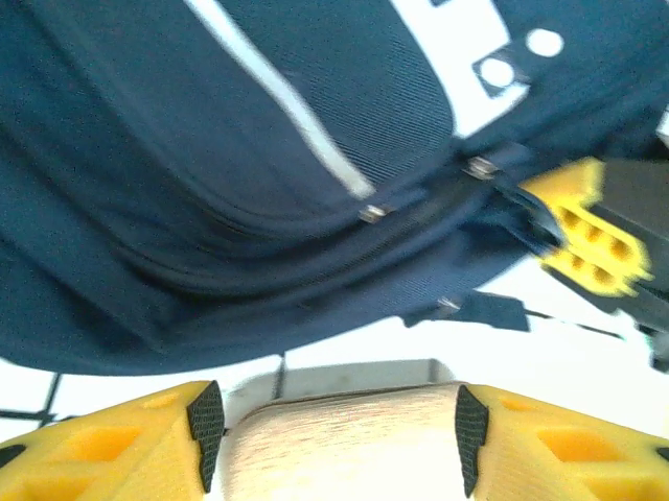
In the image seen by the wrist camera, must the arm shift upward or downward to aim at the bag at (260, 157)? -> Up.
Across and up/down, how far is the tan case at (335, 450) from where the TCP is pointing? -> 0.1 centimeters to the left, 9.2 centimeters down.
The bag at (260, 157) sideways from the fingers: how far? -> 3.3 centimeters to the left.
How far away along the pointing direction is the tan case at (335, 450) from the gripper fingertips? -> 5.9 centimeters.
